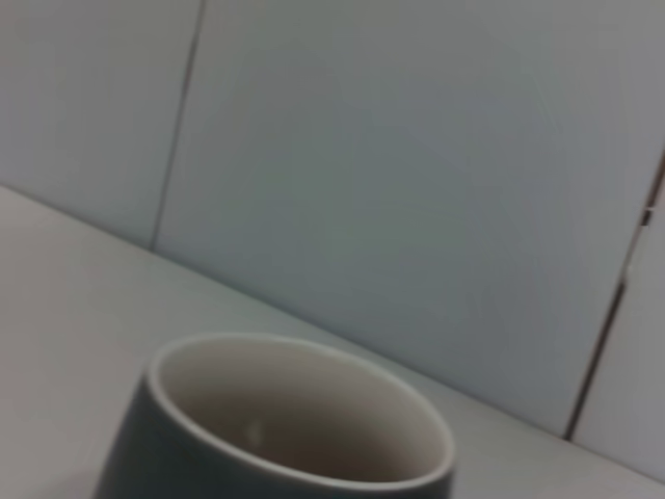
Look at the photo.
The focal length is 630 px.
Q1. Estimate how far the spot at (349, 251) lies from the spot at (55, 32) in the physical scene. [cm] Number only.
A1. 39.0

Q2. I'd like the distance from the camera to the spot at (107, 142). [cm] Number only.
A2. 62.4

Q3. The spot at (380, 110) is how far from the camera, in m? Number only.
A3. 0.501

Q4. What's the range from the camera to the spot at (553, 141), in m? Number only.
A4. 0.448

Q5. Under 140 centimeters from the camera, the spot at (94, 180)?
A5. Yes.

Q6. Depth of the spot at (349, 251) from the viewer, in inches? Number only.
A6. 20.5

